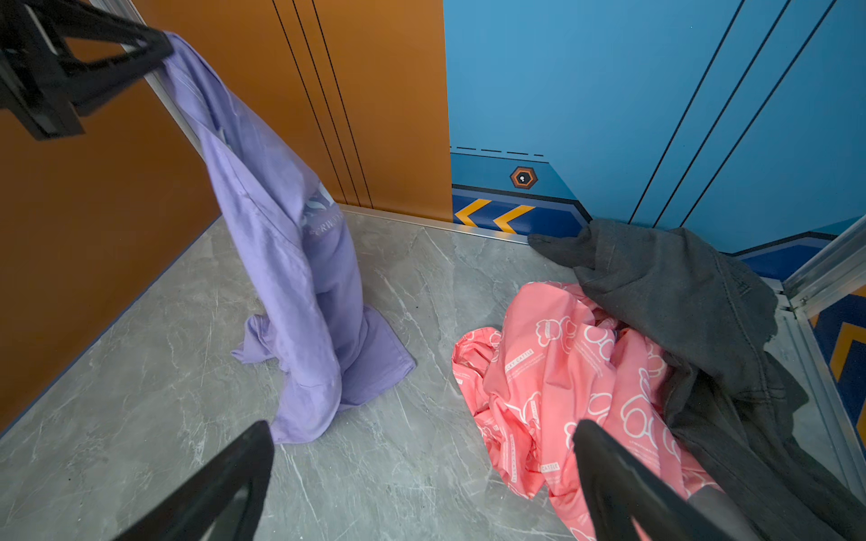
> In this picture, the coral-pink cloth near <551, 373> is left of the gripper or right? Return JSON.
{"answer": "right"}
> my fingertips and the dark grey cloth near <656, 277>: how far apart, in millimetres? Return JSON.
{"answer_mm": 363}
> How far must the jaws travel forward to reach the level of the coral-pink cloth near <551, 373>, in millimetres? Return JSON.
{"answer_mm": 155}
